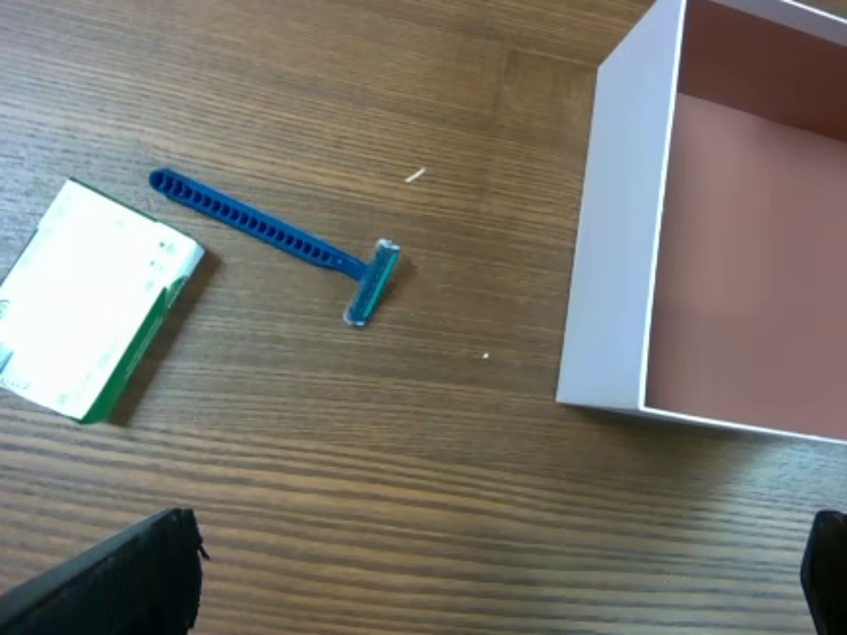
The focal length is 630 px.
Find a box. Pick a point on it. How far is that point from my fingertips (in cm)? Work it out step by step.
Where the fingertips would meet: at (497, 541), depth ≈ 9.5 cm
Box: at (795, 262), depth ≈ 37.2 cm
Forward = object depth - fingertip depth = 37.2 - 9.5 = 27.7 cm
Right of the fingertips ≈ 17.4 cm
Down from the fingertips ≈ -6.7 cm
Distance = √(forward² + right² + down²) = √(27.7² + 17.4² + (-6.7)²) = 33.4 cm
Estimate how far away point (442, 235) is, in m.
0.320
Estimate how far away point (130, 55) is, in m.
0.291
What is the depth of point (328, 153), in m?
0.309
